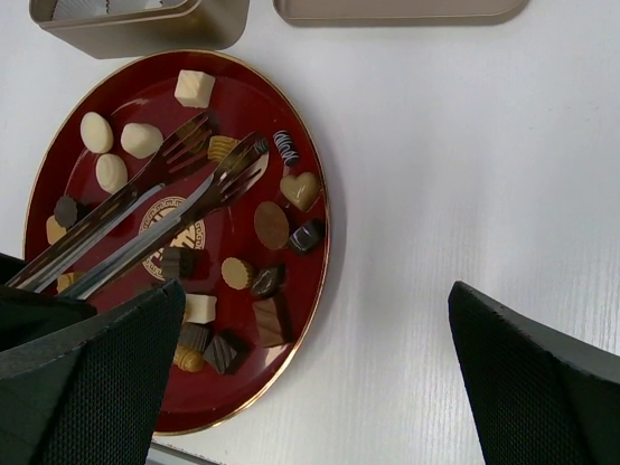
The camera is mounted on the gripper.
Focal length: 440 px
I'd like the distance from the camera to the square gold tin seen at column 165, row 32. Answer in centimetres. 34.8
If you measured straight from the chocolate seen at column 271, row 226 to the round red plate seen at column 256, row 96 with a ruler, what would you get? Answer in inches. 4.3
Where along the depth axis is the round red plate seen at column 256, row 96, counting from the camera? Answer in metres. 0.344
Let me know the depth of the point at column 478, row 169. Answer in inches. 10.8
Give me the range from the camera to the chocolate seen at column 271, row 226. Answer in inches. 12.2
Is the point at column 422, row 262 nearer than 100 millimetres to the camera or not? No
